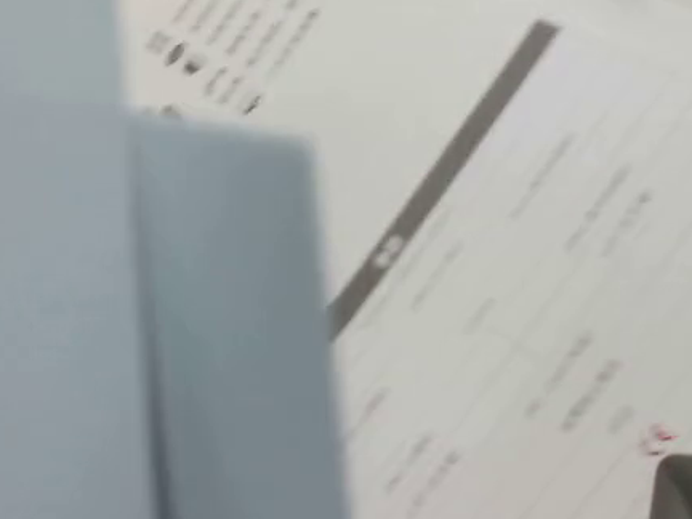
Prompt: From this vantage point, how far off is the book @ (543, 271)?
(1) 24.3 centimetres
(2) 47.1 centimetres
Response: 1

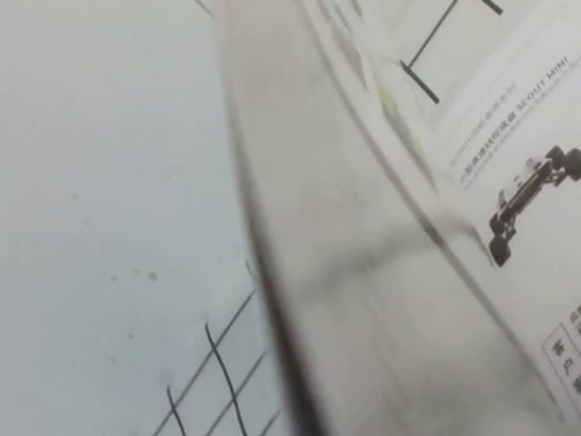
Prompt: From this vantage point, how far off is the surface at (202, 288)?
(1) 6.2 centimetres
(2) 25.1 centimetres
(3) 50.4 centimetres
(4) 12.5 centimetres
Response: 3

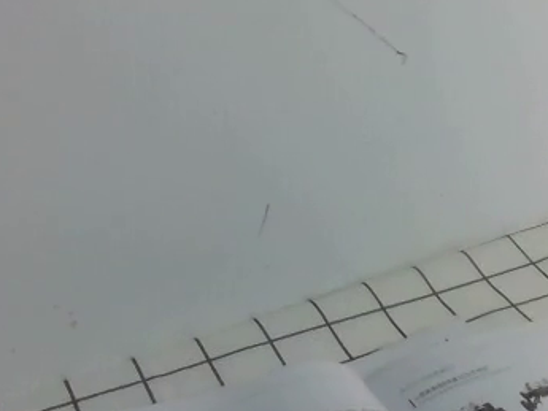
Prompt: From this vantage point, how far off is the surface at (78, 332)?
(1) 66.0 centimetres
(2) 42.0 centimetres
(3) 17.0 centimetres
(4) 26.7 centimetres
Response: 1

